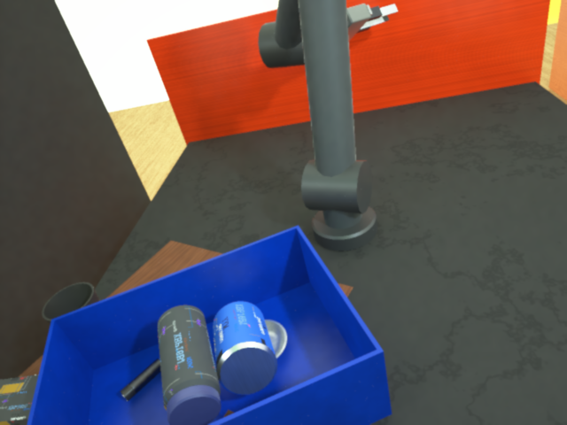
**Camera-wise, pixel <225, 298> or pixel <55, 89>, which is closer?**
Pixel <225, 298>

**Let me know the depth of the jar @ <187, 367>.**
17.9 inches

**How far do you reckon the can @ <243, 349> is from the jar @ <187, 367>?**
2.6 inches

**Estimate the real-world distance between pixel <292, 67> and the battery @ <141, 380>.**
36.9 inches

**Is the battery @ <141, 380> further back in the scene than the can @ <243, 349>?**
Yes

